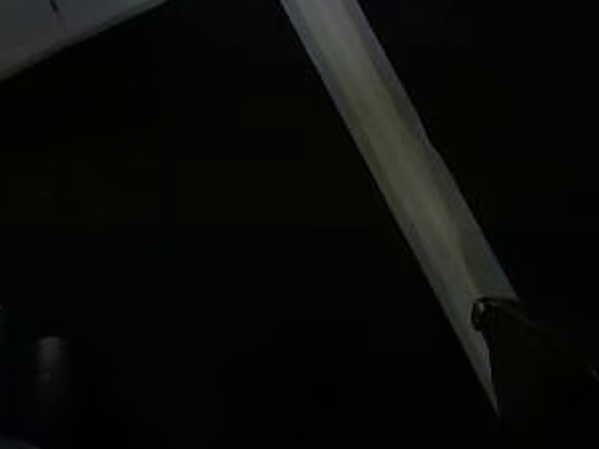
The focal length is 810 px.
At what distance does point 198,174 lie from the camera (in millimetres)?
687

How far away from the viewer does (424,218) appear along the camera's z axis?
71.9 centimetres

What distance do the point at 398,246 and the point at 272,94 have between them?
0.561 feet

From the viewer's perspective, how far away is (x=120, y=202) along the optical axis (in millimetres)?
674

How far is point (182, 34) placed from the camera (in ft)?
2.259

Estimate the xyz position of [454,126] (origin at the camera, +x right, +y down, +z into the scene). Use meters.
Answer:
(0.133, -0.086, 0.729)

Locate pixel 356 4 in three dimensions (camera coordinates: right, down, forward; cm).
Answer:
(4.9, -19.3, 71.6)

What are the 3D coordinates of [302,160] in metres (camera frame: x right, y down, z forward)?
(0.002, -0.055, 0.703)

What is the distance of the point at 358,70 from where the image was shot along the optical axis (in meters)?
0.713

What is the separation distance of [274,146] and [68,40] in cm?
20.0

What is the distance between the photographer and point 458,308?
2.372 ft

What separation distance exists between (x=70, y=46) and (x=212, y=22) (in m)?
0.125

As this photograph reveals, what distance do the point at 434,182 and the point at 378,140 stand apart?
0.061 meters

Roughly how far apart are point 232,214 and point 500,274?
23.9 cm

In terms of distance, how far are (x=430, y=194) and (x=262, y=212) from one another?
147 mm

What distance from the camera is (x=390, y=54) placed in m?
0.721

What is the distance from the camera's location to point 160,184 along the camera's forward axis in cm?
68.1

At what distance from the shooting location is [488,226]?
0.730 m
